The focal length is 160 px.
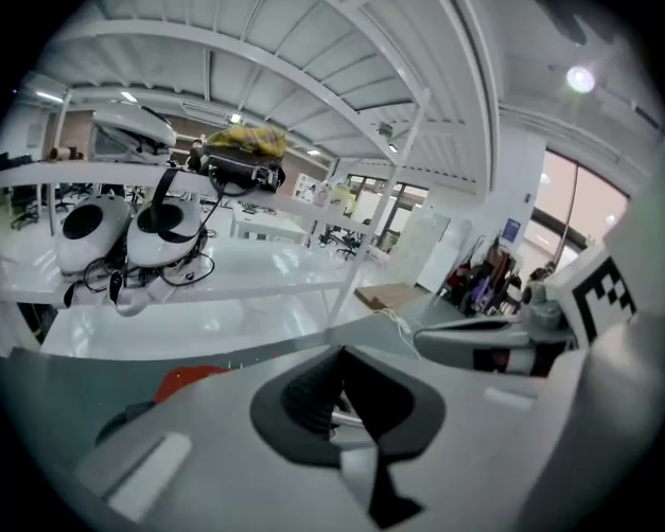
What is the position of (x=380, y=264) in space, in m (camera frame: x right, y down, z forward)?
(1.321, -0.045, 4.307)

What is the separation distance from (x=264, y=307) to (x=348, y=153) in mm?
1312

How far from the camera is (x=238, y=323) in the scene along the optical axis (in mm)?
957

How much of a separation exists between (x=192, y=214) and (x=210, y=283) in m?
0.305

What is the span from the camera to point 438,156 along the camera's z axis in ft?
8.565

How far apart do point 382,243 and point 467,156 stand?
3.082 metres

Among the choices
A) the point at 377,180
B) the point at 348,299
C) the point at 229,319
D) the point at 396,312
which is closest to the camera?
the point at 229,319

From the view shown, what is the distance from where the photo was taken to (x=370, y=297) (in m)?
2.190

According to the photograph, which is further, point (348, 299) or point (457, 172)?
point (457, 172)

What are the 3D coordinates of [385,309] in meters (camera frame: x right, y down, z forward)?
(0.568, 0.474, 1.628)

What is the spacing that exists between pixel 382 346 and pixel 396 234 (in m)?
3.895

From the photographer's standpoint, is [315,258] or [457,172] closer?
[315,258]

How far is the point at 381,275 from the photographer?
3530mm

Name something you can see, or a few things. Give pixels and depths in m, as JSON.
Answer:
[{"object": "yellow-and-black bag", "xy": [244, 144], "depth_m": 0.396}, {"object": "white shelf rack", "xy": [281, 266], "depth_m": 0.903}]

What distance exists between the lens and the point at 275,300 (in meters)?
1.326

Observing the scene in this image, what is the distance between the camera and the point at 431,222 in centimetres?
330.6

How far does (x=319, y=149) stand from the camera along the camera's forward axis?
103.7cm

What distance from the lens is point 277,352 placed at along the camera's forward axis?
0.784 metres
